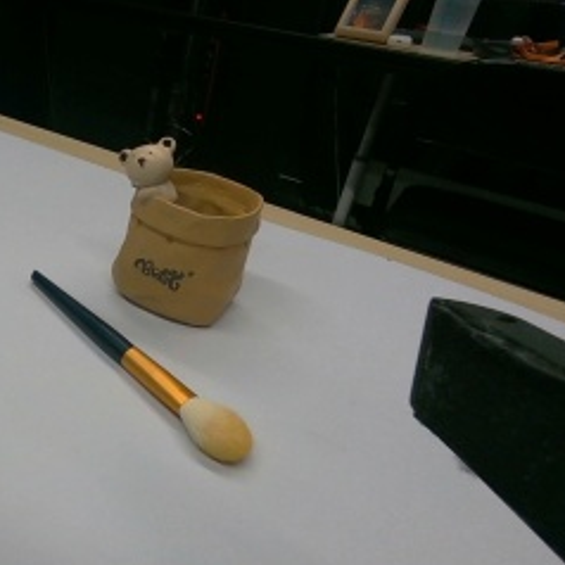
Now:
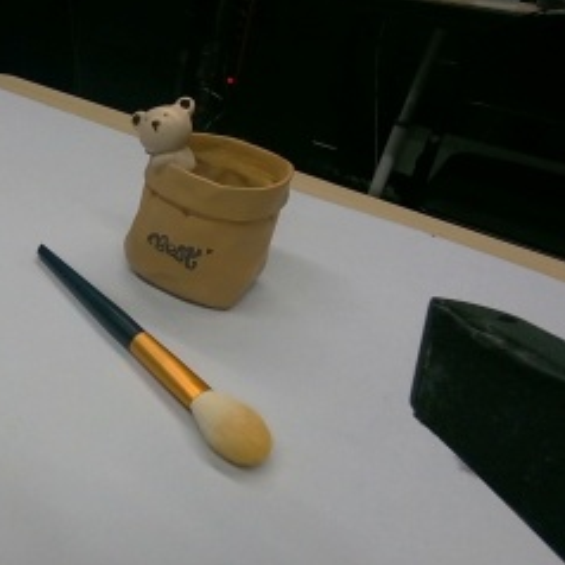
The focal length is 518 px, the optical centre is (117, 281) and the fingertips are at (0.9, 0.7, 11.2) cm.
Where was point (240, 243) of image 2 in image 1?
[218, 266]
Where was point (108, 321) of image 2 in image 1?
[99, 338]
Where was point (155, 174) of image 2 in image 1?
[141, 205]
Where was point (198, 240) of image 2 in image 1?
[180, 264]
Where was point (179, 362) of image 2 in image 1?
[167, 373]
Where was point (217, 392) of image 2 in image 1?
[203, 399]
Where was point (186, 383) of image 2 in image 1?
[174, 391]
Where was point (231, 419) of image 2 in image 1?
[217, 421]
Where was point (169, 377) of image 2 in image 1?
[159, 387]
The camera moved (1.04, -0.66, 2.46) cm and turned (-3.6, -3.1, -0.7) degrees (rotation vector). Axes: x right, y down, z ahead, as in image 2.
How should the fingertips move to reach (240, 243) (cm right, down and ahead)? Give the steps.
Match in image 1: (218, 266)
Lens distortion: small, but there's too little parallax to triangulate reliably
Depth by eye ≈ 26.9 cm
Right of the camera = (x - centre x) * depth / focal length = (240 - 117) * 26.9 / 518 = 6.4 cm
Down from the camera = (y - centre y) * depth / focal length = (243 - 281) * 26.9 / 518 = -2.0 cm
Offset = (right, down, depth) - fingertips = (6.4, -2.0, 26.9) - (0.9, 0.7, 11.2) = (5.5, -2.7, 15.7) cm
Between the fingers? no
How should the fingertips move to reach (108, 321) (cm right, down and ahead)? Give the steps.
Match in image 1: (99, 338)
Lens distortion: small
With the camera's turn undone = (99, 338) rotated by (3.6, 3.1, 0.7) degrees = (127, 305)
Disparity in x = 127 - 108 = 19 px
Pixels from centre = 127 - 117 = 10 px
Depth = (focal length * move right - pixels from centre * move ahead) / disparity = (518 * 1.04 - 10 * 2.46) / 19 = (538.72 - 24.6) / 19 = 514.12 / 19 = 27.1 cm
Right of the camera = (x - centre x) * depth / focal length = (108 - 117) * 27.1 / 518 = -0.5 cm
Down from the camera = (y - centre y) * depth / focal length = (321 - 281) * 27.1 / 518 = 2.1 cm
Offset = (right, down, depth) - fingertips = (-0.5, 2.1, 27.1) - (0.9, 0.7, 11.2) = (-1.4, 1.4, 15.9) cm
Between the fingers? no
